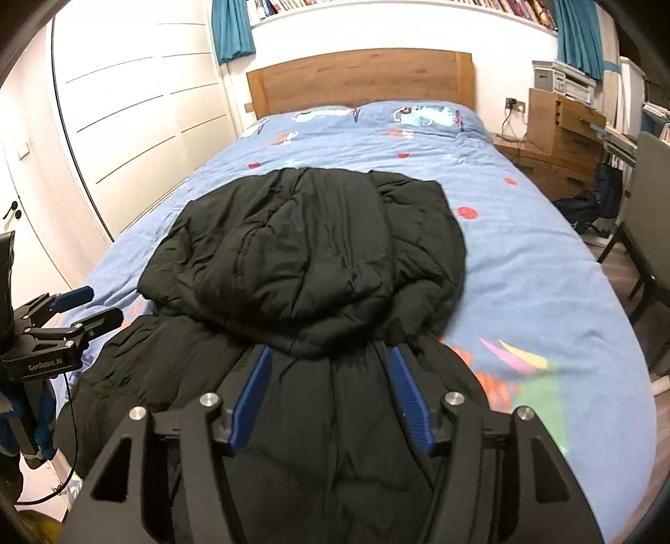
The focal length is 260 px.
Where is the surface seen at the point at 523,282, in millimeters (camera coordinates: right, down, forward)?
(297, 3, 317)

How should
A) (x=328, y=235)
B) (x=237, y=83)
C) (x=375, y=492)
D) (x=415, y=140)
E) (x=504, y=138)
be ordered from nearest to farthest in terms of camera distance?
(x=375, y=492) < (x=328, y=235) < (x=415, y=140) < (x=504, y=138) < (x=237, y=83)

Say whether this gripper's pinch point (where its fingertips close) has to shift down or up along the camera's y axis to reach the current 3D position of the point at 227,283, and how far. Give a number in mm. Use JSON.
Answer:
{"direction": "up", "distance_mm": 34}

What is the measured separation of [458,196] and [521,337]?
1.277 feet

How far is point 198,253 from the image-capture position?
0.292 meters

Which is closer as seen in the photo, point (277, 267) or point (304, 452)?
point (304, 452)

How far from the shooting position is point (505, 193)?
0.538 metres

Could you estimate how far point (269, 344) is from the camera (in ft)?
0.801

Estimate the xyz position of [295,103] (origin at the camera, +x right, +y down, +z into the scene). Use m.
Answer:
(-0.250, -1.243, 1.484)

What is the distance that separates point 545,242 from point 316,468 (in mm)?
531

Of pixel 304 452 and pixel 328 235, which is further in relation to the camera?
pixel 328 235

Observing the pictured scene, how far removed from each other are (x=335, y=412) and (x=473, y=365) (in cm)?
16.4

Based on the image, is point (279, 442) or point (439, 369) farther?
point (439, 369)

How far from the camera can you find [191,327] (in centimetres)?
28.8

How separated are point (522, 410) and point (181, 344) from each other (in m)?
0.320

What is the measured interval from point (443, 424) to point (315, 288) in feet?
0.579

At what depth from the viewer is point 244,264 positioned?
0.224 m

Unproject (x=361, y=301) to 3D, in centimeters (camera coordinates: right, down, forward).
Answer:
(2.7, 1.9, 23.3)

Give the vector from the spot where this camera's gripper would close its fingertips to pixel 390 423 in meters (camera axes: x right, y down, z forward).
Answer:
(0.049, 0.085, 0.063)

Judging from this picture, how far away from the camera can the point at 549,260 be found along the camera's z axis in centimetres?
33.9

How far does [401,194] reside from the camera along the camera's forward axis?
361mm

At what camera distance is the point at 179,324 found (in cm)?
29.3

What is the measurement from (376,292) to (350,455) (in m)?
0.145

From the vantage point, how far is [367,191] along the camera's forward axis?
316 mm

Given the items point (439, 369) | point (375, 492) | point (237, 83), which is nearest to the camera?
point (375, 492)

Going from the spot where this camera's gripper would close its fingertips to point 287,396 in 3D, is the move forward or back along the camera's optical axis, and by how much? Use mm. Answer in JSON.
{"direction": "forward", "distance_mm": 75}

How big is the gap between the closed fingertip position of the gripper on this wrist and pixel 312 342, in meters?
0.111
